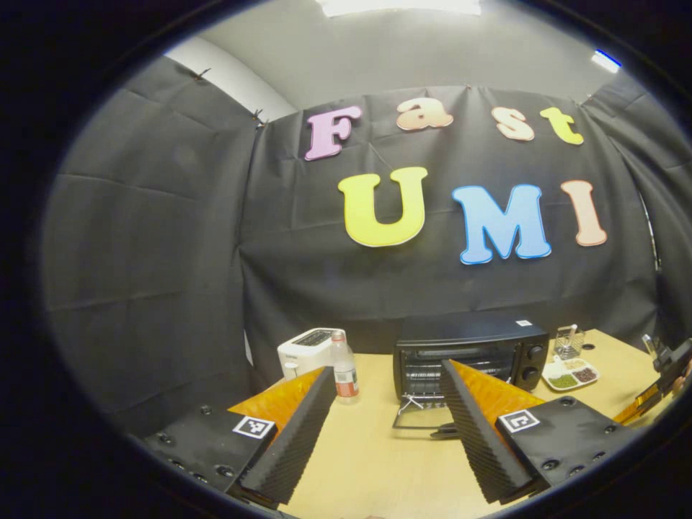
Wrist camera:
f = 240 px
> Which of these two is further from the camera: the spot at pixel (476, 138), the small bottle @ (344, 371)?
the spot at pixel (476, 138)
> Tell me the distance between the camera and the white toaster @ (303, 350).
538 mm
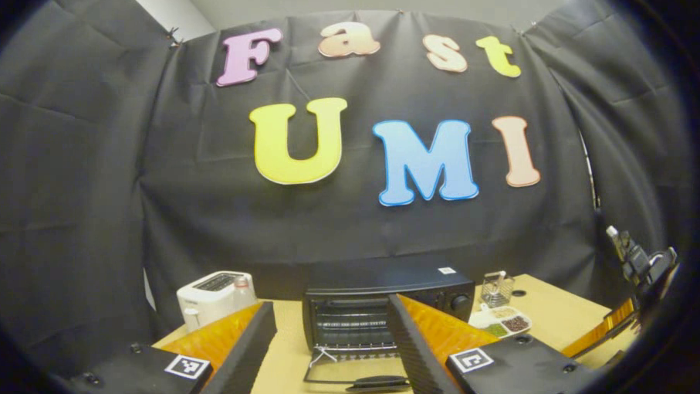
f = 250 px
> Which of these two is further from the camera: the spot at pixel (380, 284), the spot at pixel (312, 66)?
the spot at pixel (312, 66)
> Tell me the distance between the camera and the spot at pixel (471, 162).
830 mm
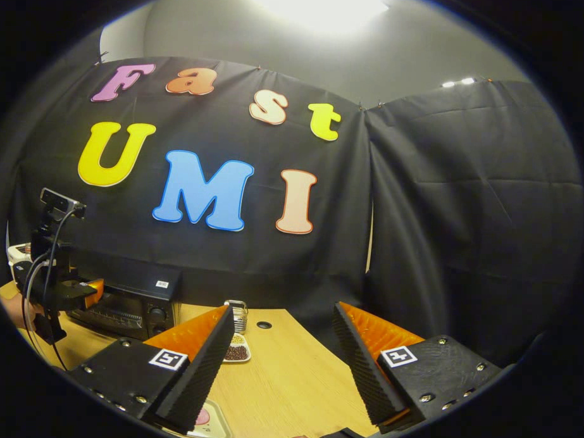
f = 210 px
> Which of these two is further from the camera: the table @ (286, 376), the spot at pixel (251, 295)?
the spot at pixel (251, 295)
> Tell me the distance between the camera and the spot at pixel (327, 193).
917 mm
